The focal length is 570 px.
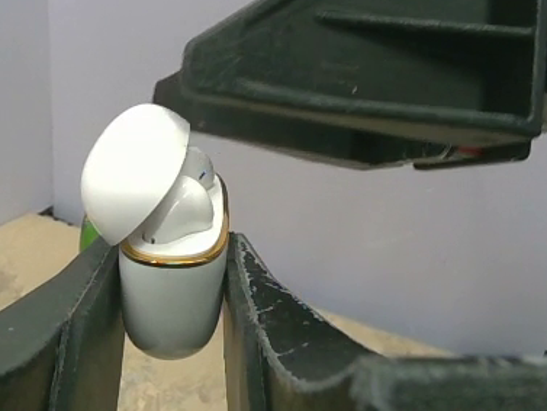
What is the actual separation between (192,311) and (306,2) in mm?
74

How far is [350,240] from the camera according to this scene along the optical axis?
2.404ft

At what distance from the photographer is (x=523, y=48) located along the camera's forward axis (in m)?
0.13

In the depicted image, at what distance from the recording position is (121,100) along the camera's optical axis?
799 millimetres

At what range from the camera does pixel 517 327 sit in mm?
692

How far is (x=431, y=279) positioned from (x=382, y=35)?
61.2 cm

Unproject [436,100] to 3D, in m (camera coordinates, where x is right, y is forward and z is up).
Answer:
(0.038, 0.136, 0.025)

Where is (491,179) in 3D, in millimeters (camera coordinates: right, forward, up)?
(235, 644, 30)

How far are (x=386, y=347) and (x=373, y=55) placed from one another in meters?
0.59

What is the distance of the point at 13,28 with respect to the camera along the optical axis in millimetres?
740

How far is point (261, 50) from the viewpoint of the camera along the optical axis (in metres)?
0.13

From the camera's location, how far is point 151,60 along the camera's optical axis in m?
0.76

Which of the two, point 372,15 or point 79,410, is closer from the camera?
point 79,410

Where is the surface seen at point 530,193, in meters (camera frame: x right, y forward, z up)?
(0.271, 0.635, 0.014)

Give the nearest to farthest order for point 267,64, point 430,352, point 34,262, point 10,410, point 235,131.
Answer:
point 10,410 → point 267,64 → point 235,131 → point 430,352 → point 34,262

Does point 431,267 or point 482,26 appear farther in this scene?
point 431,267

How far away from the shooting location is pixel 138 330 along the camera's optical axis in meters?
0.12

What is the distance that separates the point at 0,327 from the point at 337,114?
3.25 inches

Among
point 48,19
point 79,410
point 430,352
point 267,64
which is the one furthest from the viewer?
point 48,19

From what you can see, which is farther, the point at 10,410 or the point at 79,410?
the point at 79,410

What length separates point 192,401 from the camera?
1.823 ft
